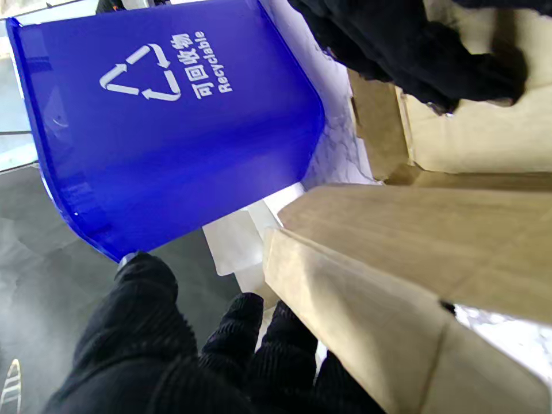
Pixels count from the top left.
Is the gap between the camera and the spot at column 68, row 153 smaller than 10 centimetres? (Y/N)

N.

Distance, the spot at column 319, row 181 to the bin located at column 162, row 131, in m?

0.194

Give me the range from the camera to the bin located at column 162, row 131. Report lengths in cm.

26.5

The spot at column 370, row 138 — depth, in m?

0.229

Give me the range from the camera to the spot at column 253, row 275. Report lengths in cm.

78.8

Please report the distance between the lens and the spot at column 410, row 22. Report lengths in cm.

13.3

